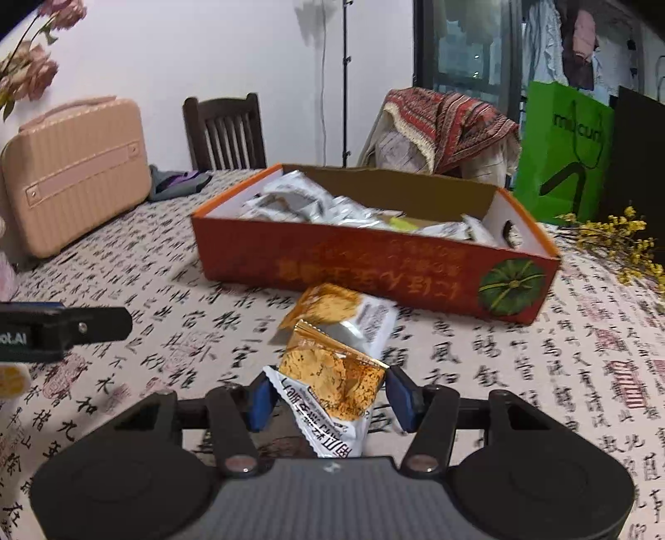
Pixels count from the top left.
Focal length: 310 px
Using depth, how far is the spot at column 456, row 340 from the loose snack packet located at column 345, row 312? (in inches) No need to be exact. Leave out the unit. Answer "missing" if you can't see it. 4
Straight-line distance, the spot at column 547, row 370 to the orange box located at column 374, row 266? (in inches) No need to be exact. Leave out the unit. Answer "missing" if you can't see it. 7
